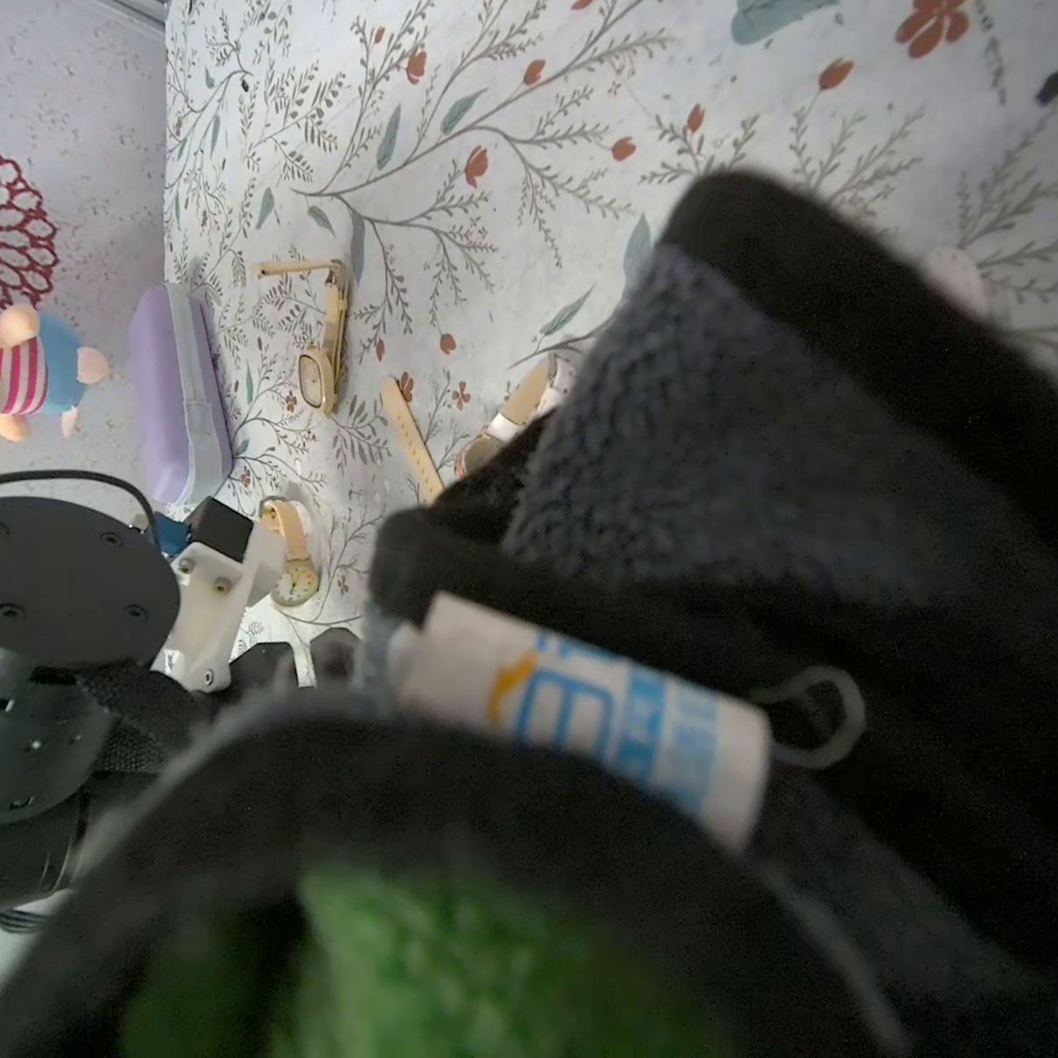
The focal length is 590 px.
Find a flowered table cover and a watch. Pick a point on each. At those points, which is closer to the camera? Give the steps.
Flowered table cover: at (477, 148), depth ≈ 27.1 cm
Watch: at (301, 578), depth ≈ 38.5 cm
Compare the depths: 27.1 < 38.5
Closer: flowered table cover
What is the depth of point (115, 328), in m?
0.617
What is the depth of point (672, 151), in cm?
20.5
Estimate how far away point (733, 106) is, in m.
0.190
